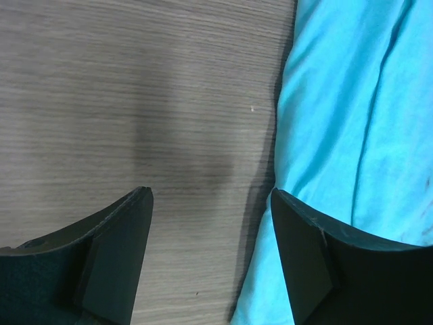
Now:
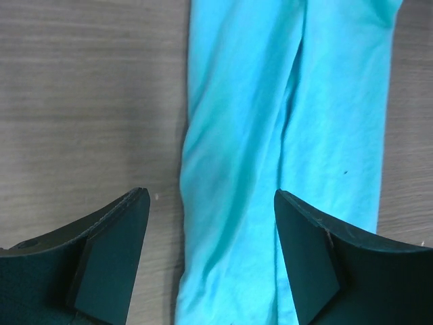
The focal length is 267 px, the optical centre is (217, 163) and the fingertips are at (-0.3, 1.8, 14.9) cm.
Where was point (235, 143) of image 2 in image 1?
[339, 61]
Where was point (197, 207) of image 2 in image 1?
[298, 119]
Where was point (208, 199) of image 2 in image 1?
[310, 113]
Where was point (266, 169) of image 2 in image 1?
[362, 99]
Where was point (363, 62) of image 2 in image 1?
out of view
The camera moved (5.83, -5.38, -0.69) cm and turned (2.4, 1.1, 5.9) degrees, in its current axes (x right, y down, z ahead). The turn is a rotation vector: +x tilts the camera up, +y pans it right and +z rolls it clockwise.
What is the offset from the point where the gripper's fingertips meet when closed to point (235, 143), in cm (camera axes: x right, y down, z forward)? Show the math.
Same point in image 1: (339, 61)
Lens distortion: small
Without the rotation = (339, 61) rotated by (-2.4, -1.1, -5.9) degrees = (321, 63)
Parallax in x = 321 - 235 = 86 px
Pixels from centre = 321 - 217 = 104 px
Depth = (focal length × move right - pixels from centre × move ahead) / parallax = (267 × 5.83 - 104 × (-0.69)) / 86 = (1556.61 - (-71.76)) / 86 = 1628.37 / 86 = 18.9 cm
Right of the camera = (x - centre x) × depth / focal length = (235 - 217) × 18.9 / 267 = 1.3 cm
Down from the camera = (y - centre y) × depth / focal length = (143 - 163) × 18.9 / 267 = -1.4 cm
Offset = (right, down, depth) - fingertips = (1.3, -1.4, 18.9) - (-0.3, 1.8, 14.9) = (1.6, -3.2, 4.0) cm
If I closed now, would that point be between the fingertips? no
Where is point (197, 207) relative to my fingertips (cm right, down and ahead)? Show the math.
Same point in image 1: (298, 119)
Lens distortion: small
Without the rotation = (298, 119) rotated by (-2.4, -1.1, -5.9) degrees = (288, 123)
Parallax in x = 288 - 197 = 91 px
Pixels from centre = 288 - 217 = 71 px
Depth = (focal length × move right - pixels from centre × move ahead) / parallax = (267 × 5.83 - 71 × (-0.69)) / 91 = (1556.61 - (-48.99)) / 91 = 1605.6 / 91 = 17.6 cm
Right of the camera = (x - centre x) × depth / focal length = (197 - 217) × 17.6 / 267 = -1.3 cm
Down from the camera = (y - centre y) × depth / focal length = (207 - 163) × 17.6 / 267 = 2.9 cm
Offset = (right, down, depth) - fingertips = (-1.3, 2.9, 17.6) - (-0.3, 1.8, 14.9) = (-1.0, 1.1, 2.7) cm
If I closed now, would that point be between the fingertips? no
